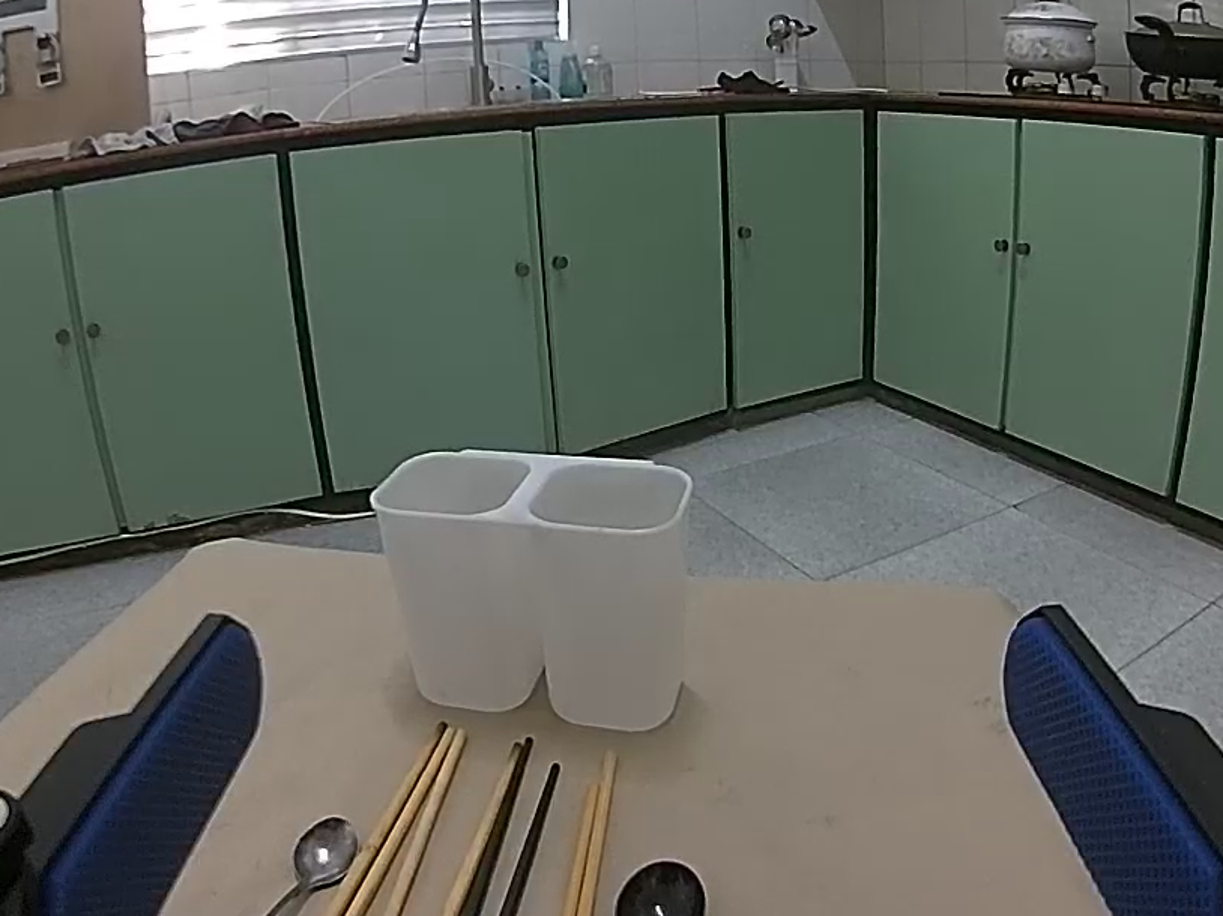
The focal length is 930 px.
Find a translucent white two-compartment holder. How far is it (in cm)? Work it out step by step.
Position in the image: (528, 566)
Opposite edges: (392, 581), (686, 598)
Span in pixels = √((686 - 392)² + (598 - 581)²) = 294 px
Real span ≈ 14.4 cm
Depth = focal length · real span / span in pixels = 930 · 14.4 / 294 = 45.6 cm
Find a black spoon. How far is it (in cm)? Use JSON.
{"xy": [661, 906], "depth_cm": 31.3}
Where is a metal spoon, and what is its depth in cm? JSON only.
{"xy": [319, 858], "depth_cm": 34.4}
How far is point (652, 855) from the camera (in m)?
0.35
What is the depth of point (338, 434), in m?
1.75
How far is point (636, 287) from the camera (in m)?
1.97
